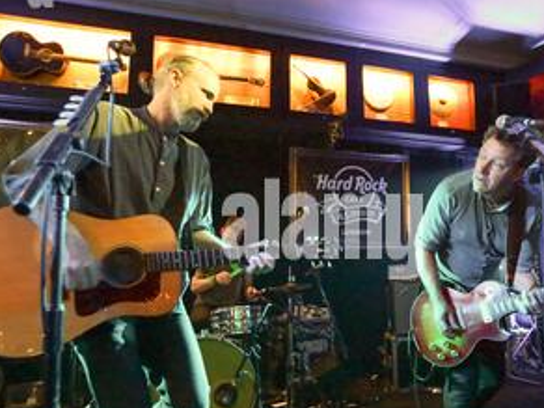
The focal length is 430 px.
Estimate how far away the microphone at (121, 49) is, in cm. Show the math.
Edges: (107, 45), (136, 49)
Actual span across the line of sight ~ 12.0 cm
Apparent span = sqrt((136 - 107)**2 + (49 - 45)**2) = 29 px
Distance from the camera = focal length * actual span / apparent span = 430 * 12.0 / 29 = 177.9 cm
